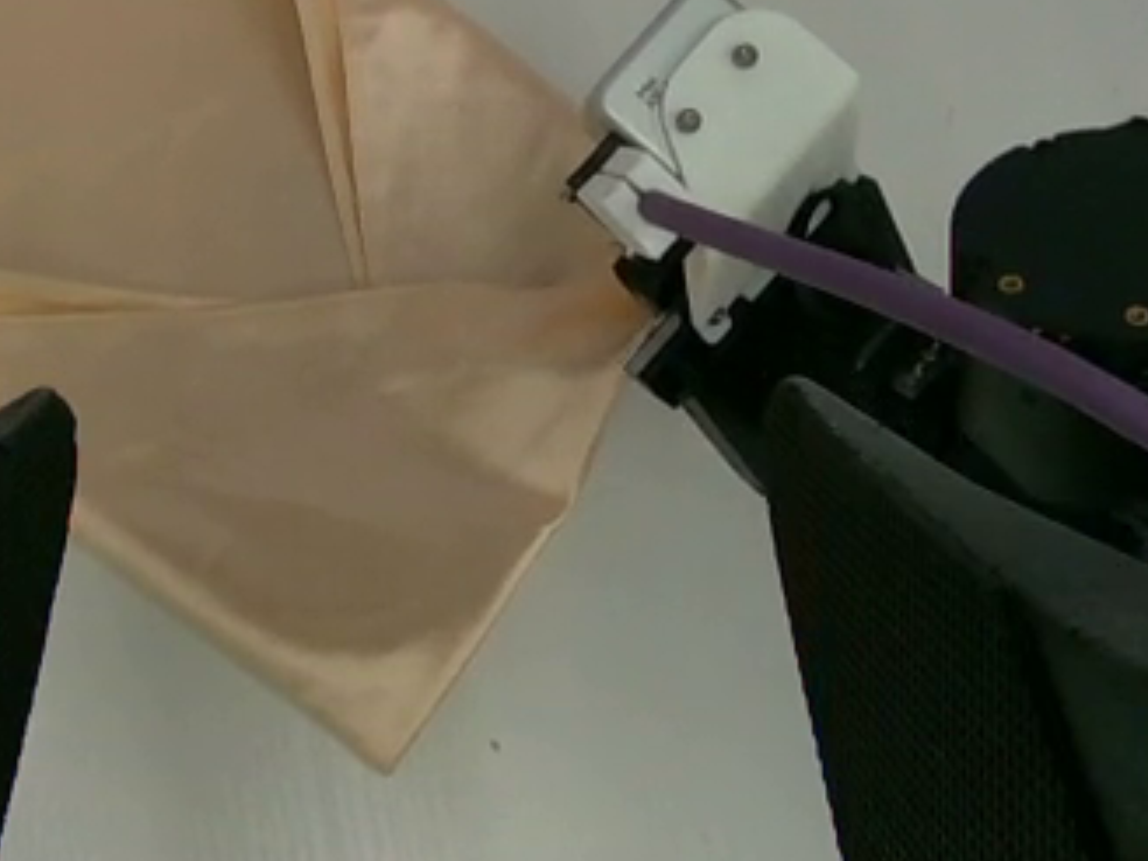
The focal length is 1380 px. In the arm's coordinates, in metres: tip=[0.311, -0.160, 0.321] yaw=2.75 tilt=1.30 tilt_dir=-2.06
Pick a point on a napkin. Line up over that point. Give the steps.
Napkin: at (124, 162)
Where the gripper would land: (88, 675)
Gap right in the picture ≈ -0.003 m
Gap up in the picture ≈ 0.167 m
Picture right, in the arm's axes = (cos(yaw), sin(yaw)) = (cos(2.75), sin(2.75)) = (-0.924, 0.382)
Picture up, in the arm's axes = (-sin(yaw), cos(yaw)) = (-0.382, -0.924)
Move = gap right × picture right + gap up × picture up = -0.003 × (-0.924, 0.382) + 0.167 × (-0.382, -0.924) = (-0.061, -0.155) m
Target = tip + move = (0.311, -0.160) + (-0.061, -0.155) = (0.250, -0.315) m
Length of the move = √((-0.061)² + (-0.155)²) = 0.167 m
Lined up before moving (within 0.02 m)? 0.167 ≥ 0.02, so no
